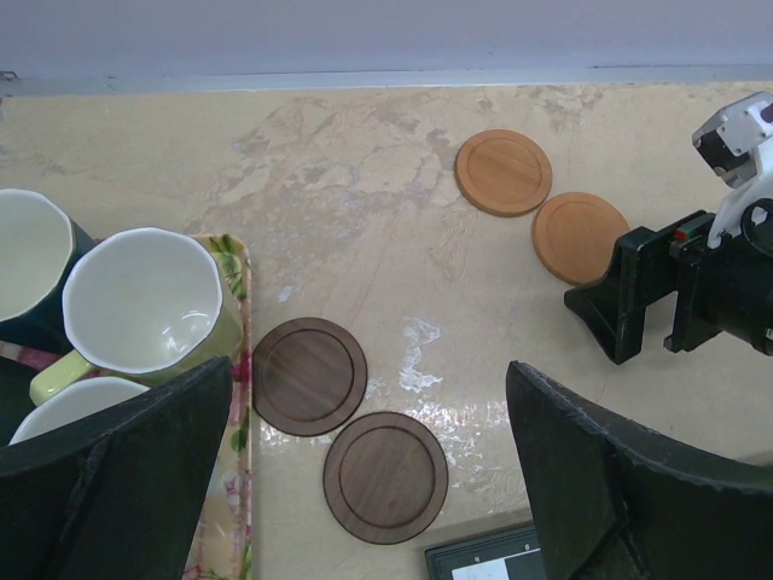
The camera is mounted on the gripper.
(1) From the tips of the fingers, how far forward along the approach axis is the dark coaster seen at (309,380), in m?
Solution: 0.11
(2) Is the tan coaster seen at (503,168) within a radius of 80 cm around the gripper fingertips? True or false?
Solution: true
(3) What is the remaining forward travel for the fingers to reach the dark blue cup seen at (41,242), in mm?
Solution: 121
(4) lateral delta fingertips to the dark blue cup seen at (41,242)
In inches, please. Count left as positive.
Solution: 8
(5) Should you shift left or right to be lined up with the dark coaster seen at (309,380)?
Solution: left
